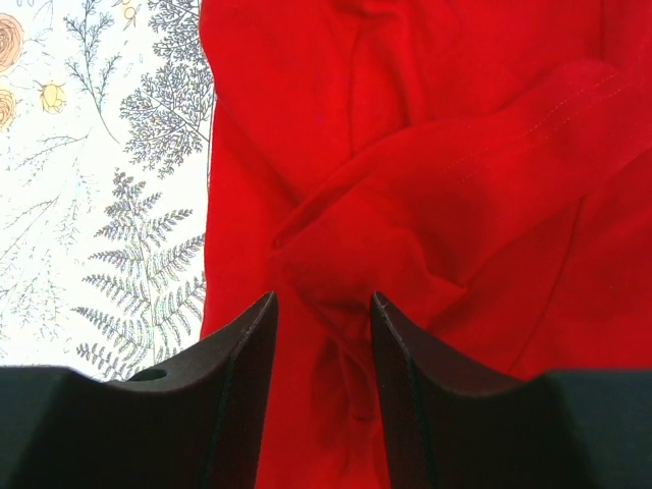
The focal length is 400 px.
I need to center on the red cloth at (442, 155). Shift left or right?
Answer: Right.
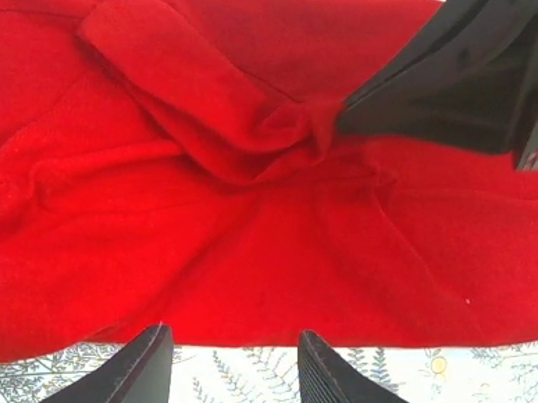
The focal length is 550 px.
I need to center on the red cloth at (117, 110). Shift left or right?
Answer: Left.
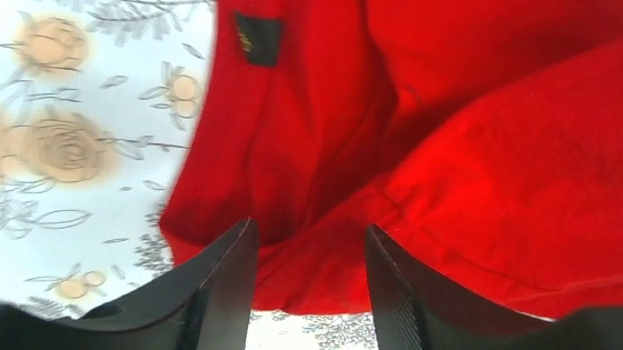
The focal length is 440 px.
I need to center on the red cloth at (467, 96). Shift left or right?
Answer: Right.
